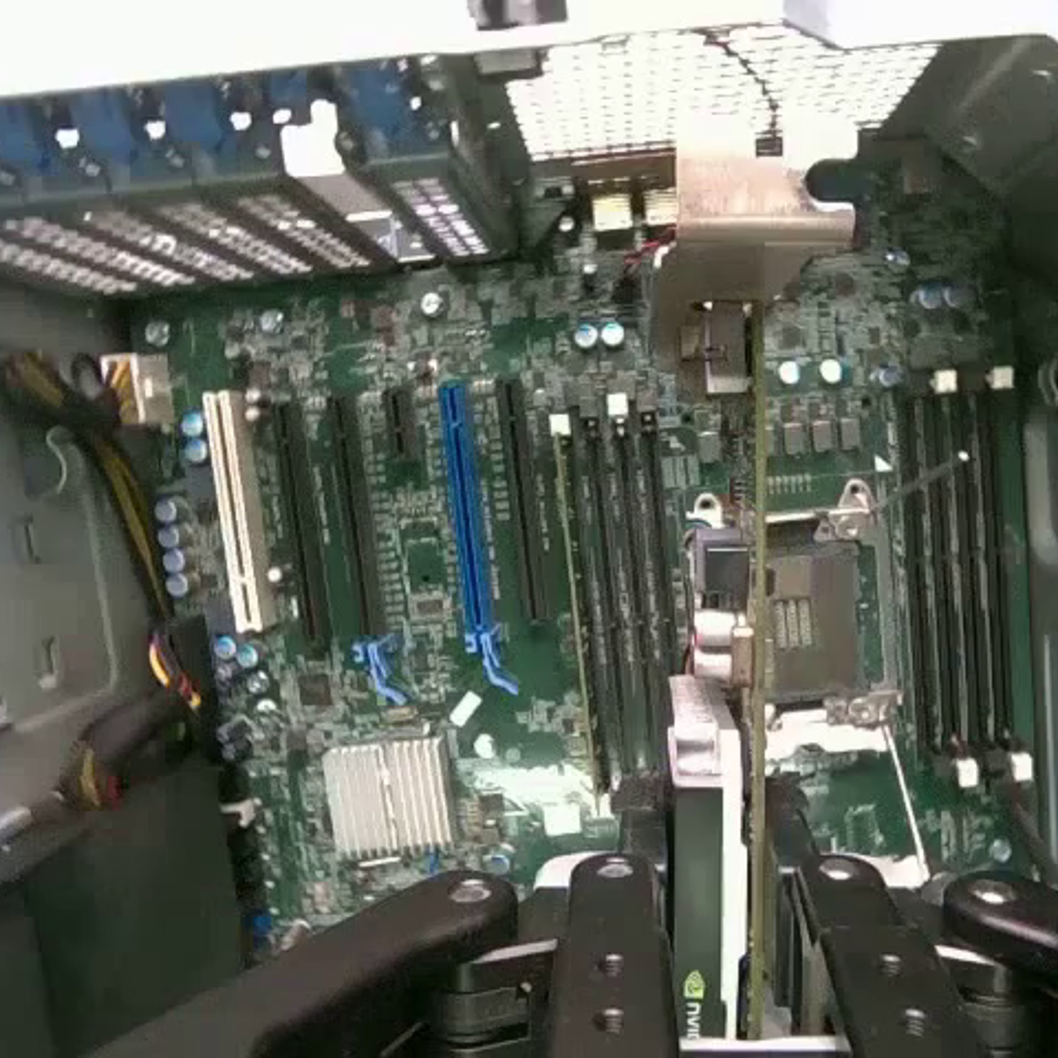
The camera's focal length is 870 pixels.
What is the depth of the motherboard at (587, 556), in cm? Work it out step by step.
True size ≈ 31.9 cm
Opposite edges: (178, 605), (1021, 505)
Size in the image = √((1021 - 178)² + (605 - 505)²) = 849 px
Distance = focal length · true size / size in the image = 870 · 31.9 / 849 = 32.7 cm
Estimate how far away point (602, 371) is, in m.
0.318
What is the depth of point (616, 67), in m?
0.213
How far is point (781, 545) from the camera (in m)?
0.323
